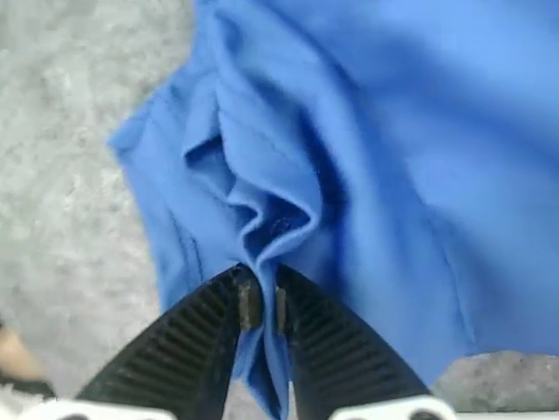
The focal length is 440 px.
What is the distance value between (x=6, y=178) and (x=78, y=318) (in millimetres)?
68

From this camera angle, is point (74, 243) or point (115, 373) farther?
point (74, 243)

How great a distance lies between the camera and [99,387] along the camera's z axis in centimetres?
8.2

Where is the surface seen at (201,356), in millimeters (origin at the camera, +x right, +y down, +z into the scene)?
(-16, 30, 92)

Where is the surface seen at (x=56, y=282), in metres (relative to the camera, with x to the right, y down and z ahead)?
(-0.092, 0.030, 0.183)

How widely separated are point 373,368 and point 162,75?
100 mm

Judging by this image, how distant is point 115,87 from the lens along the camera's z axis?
0.444 feet

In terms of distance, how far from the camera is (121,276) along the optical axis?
17.7 cm

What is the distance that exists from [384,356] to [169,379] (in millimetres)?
43

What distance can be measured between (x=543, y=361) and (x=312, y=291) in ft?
0.411

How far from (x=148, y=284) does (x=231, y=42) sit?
0.345 ft

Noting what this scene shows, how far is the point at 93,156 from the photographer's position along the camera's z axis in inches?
5.86

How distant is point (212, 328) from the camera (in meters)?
0.100

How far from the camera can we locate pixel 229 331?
0.345ft

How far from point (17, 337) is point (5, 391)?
39 millimetres

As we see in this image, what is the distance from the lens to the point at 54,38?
12.9 centimetres

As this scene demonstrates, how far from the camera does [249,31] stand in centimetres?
11.3

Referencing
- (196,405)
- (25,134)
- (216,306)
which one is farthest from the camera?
(25,134)

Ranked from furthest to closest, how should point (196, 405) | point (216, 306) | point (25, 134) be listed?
point (25, 134) > point (216, 306) > point (196, 405)

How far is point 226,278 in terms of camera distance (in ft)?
0.392

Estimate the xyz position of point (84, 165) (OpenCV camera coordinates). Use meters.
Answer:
(-0.067, -0.015, 0.151)

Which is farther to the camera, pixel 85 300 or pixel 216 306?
pixel 85 300

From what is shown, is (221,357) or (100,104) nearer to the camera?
(221,357)
